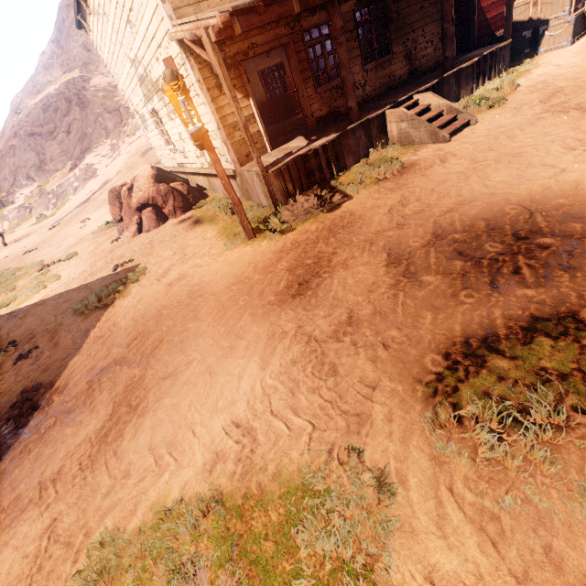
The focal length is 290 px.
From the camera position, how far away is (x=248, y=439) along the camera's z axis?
2805mm

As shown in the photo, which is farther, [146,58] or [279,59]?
[279,59]

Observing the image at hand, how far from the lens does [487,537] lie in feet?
5.81

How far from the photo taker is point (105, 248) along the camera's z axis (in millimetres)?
10633

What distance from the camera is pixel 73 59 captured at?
3919cm

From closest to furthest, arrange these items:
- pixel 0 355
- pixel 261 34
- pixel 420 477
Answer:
pixel 420 477 < pixel 0 355 < pixel 261 34

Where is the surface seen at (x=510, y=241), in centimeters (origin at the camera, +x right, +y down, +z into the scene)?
(274, -65, 370)

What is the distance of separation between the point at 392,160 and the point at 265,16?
3.99m

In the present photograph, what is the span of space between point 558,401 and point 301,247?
4136 millimetres

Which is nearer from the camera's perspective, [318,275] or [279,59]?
[318,275]

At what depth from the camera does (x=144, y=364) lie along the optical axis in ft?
14.2

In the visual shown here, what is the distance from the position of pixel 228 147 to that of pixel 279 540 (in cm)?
831

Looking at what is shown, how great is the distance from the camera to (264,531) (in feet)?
7.11

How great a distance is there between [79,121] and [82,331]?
1503 inches

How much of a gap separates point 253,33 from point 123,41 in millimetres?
5421

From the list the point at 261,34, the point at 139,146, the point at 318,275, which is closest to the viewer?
the point at 318,275

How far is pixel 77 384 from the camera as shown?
452 centimetres

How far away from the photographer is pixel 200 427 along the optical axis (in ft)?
10.1

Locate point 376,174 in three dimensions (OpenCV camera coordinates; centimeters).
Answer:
(196, -278, 686)

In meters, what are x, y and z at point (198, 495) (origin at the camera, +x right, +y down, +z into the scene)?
(-0.82, 1.76, 2.54)

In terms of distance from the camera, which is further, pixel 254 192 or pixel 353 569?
pixel 254 192

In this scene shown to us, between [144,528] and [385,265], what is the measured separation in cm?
390

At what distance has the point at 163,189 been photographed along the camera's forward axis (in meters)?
10.2
